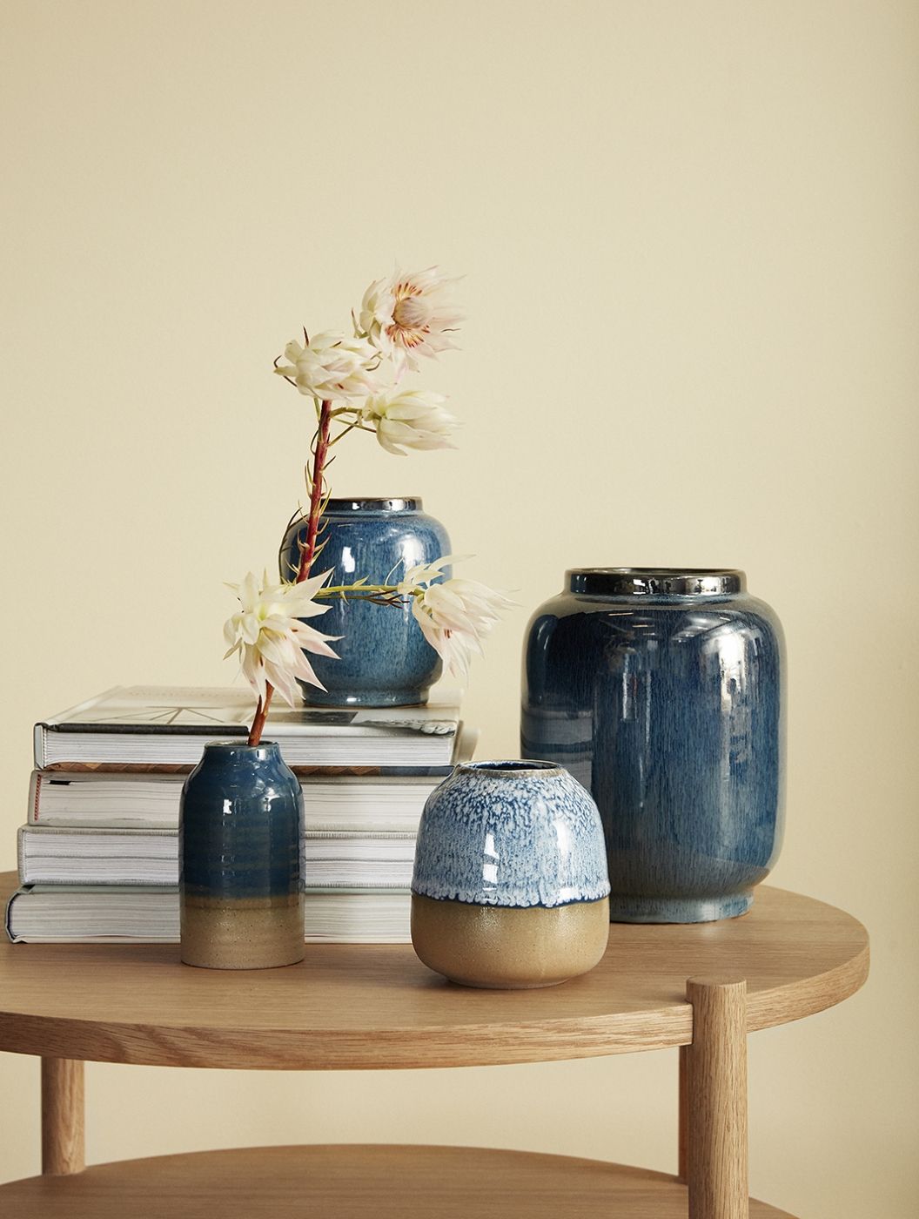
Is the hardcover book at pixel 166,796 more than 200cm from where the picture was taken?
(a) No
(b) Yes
(a) No
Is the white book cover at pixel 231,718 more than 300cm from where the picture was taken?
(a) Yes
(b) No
(b) No
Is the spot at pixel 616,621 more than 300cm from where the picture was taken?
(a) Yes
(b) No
(b) No
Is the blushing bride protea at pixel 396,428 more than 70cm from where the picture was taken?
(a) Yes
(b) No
(a) Yes
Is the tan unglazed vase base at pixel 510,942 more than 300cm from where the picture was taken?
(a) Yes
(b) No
(b) No
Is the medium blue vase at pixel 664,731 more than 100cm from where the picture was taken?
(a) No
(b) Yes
(b) Yes
